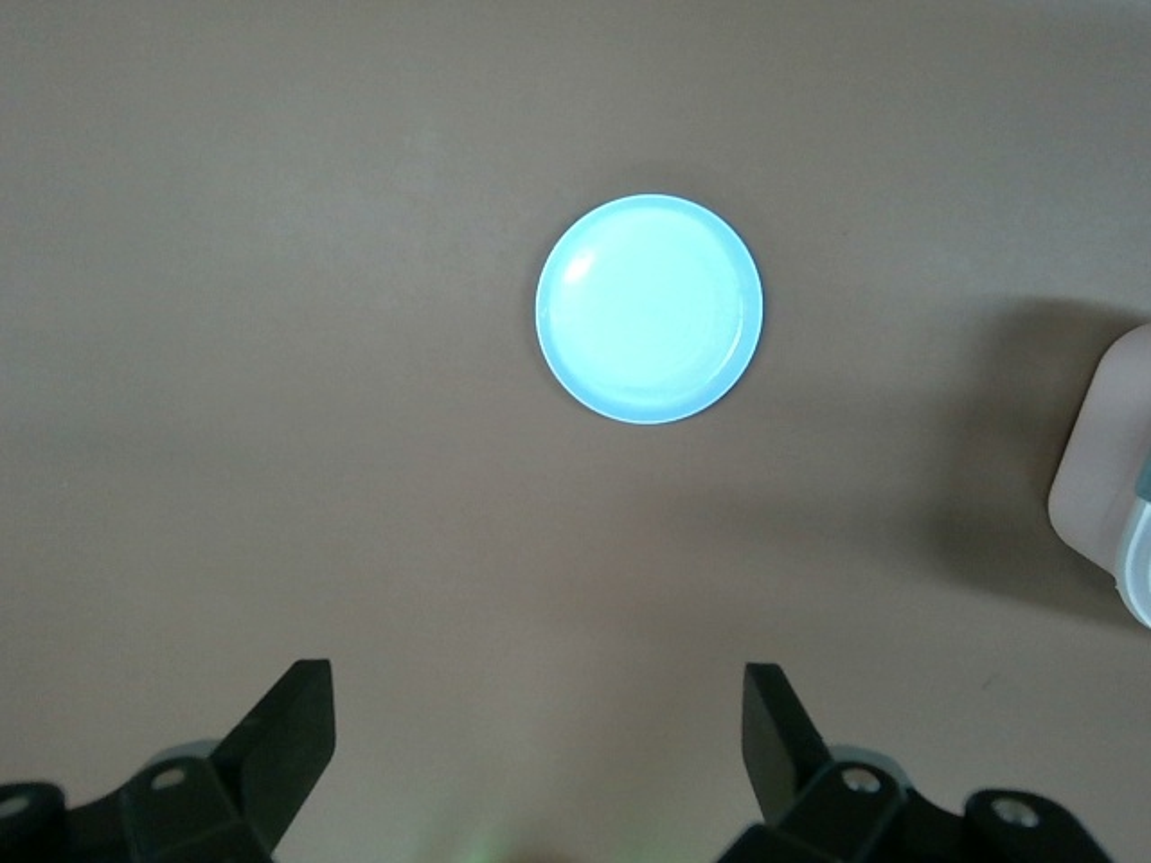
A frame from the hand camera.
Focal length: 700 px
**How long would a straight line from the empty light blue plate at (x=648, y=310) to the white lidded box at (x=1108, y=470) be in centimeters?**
36.2 cm.

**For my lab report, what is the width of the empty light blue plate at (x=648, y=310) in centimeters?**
18.7 cm.

